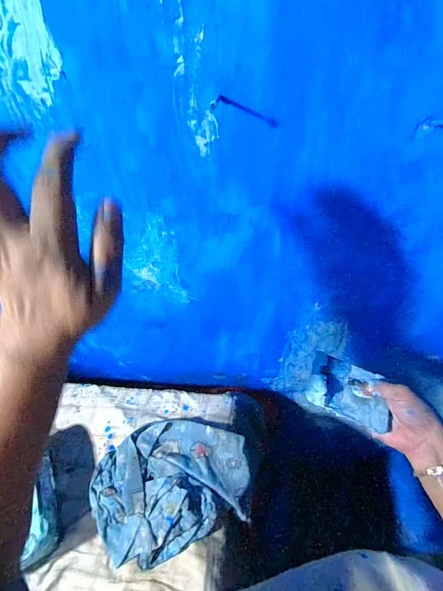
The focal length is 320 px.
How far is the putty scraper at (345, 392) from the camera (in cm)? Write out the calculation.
Endpoints: (307, 386), (392, 420)
True span ~ 12.2 cm
Apparent span = sqrt((392 - 307)**2 + (420 - 386)**2) = 92 px
Distance = focal length * true span / apparent span = 320 * 12.2 / 92 = 42.4 cm
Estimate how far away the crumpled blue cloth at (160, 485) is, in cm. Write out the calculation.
Endpoints: (89, 490), (250, 490)
True span ~ 28.0 cm
Apparent span = 250 - 89 = 161 px
Distance = focal length * true span / apparent span = 320 * 28.0 / 161 = 55.7 cm
